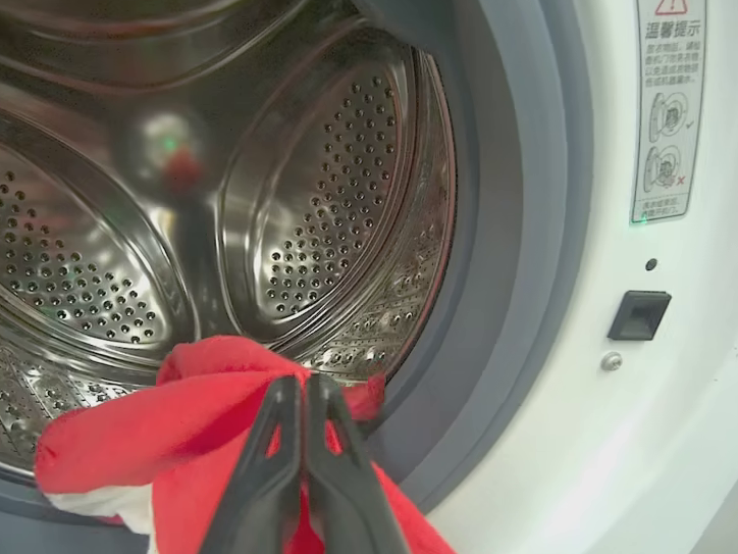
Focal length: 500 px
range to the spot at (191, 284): 20.9 inches.
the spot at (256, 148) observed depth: 19.8 inches.
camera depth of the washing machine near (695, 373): 8.4 inches.
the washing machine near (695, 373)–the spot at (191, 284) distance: 18.1 inches.
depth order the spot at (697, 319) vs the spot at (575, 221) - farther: The spot at (697, 319).
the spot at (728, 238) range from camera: 7.6 inches.
